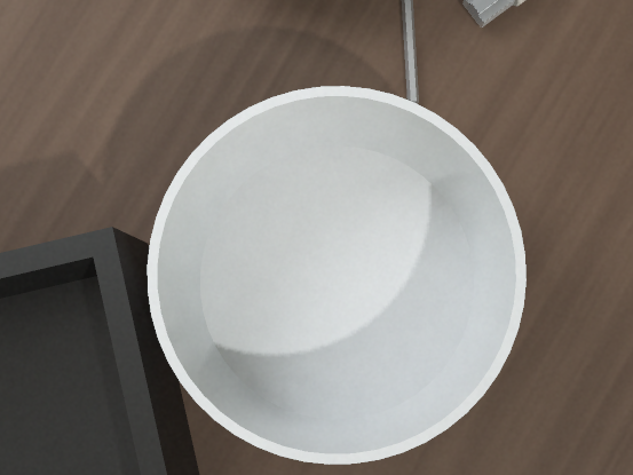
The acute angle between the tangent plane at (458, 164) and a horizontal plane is 85°.
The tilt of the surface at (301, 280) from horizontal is 0°.
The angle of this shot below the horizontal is 84°.
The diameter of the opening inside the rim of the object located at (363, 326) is 109 mm.
